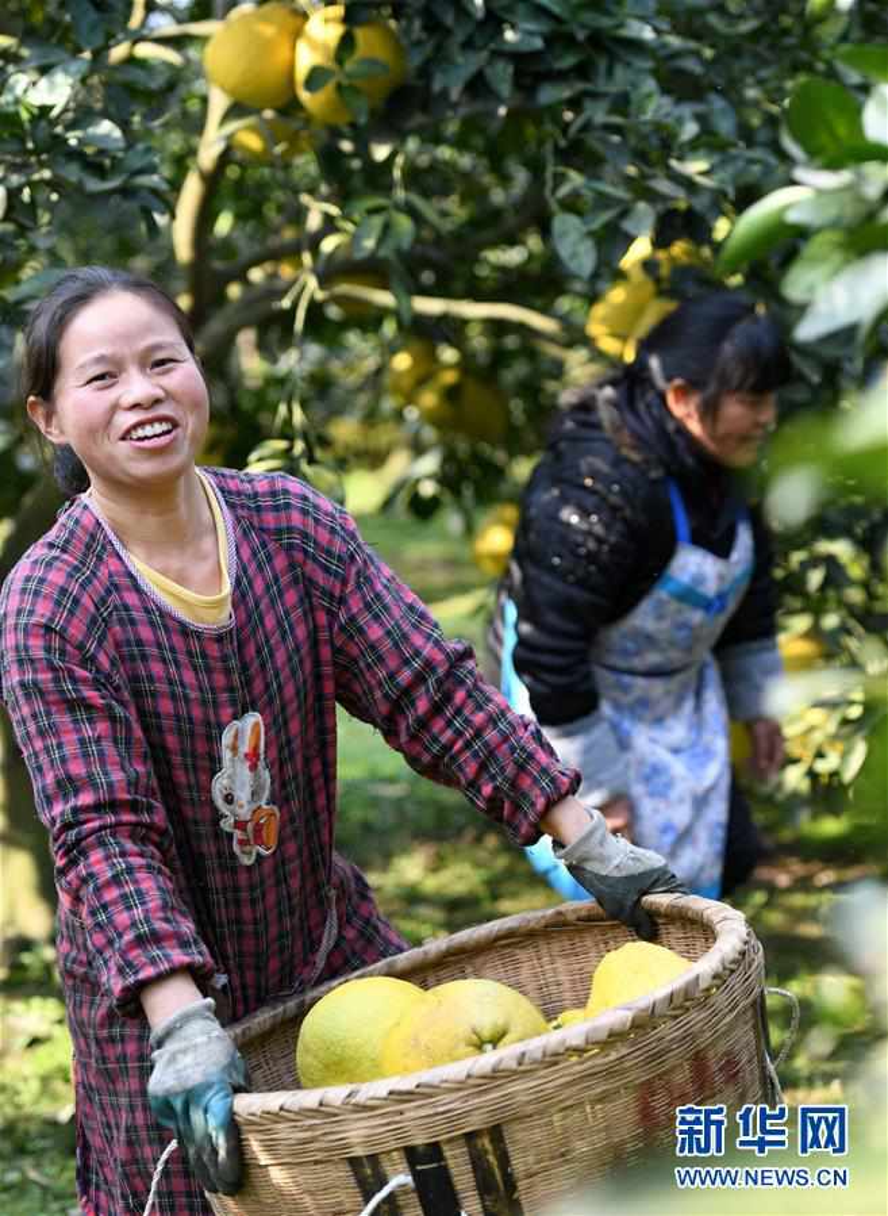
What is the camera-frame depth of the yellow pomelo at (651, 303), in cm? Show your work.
Edges: (687, 239), (602, 354)
Real span parallel to the image plane ≈ 27.9 cm
Span in the image = √((687 - 602)² + (354 - 239)²) = 143 px
Focal length ≈ 3520 px
Distance from the camera = focal length × real span / span in the image = 3520 × 27.9 / 143 = 686.8 cm
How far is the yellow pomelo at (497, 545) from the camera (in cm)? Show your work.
Edges: (509, 504), (485, 575)
Real span parallel to the image plane ≈ 17.2 cm
Span in the image = √((509 - 485)² + (575 - 504)²) = 75 px
Distance from the camera = focal length × real span / span in the image = 3520 × 17.2 / 75 = 807.3 cm
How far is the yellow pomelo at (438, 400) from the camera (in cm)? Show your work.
Edges: (438, 368), (438, 427)
Real span parallel to the image plane ≈ 13.7 cm
Span in the image = 427 - 368 = 59 px
Distance from the camera = focal length × real span / span in the image = 3520 × 13.7 / 59 = 817.4 cm
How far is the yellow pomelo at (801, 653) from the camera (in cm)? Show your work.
Edges: (780, 652), (821, 652)
Real span parallel to the image plane ≈ 9.0 cm
Span in the image = 821 - 780 = 41 px
Distance from the camera = focal length × real span / span in the image = 3520 × 9.0 / 41 = 772.7 cm
